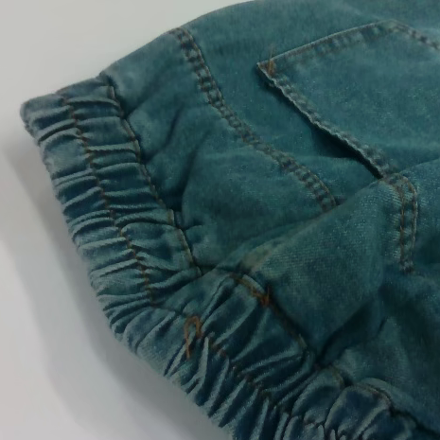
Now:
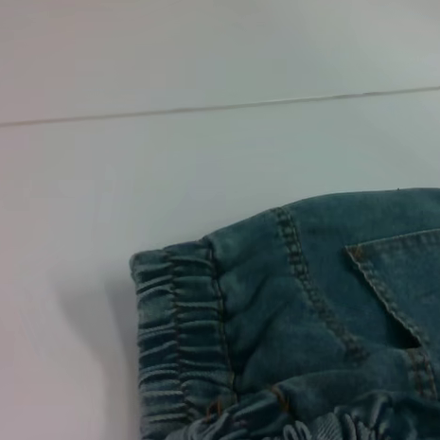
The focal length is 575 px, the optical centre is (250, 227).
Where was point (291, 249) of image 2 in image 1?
[200, 74]
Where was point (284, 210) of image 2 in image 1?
[184, 30]
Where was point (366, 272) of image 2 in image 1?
[283, 88]
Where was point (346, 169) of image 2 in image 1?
out of view
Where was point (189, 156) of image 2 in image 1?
out of view
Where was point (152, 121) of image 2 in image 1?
out of view
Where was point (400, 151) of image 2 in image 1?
out of view
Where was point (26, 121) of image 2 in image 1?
out of view
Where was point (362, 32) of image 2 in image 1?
out of view
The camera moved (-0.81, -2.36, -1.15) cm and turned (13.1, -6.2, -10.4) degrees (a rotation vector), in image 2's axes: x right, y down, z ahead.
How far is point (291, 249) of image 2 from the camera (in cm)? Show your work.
Same point in image 1: (200, 74)
Lens distortion: small
Without the rotation = (200, 74) rotated by (-13.1, 6.2, 10.4) degrees = (279, 208)
Disparity in y = 208 − 249 = -41 px
Pixels from centre = 208 − 227 = -19 px
Depth = (focal length × move down − pixels from centre × move ahead) ÷ disparity = (575 × (-2.36) − (-19) × (-1.15)) ÷ (-41) = (-1357 − 21.85) ÷ (-41) = -1378.85 ÷ (-41) = 33.6 cm
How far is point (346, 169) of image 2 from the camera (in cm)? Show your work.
Same point in image 1: out of view, so can't triangulate
Estimated depth ≈ 40.4 cm
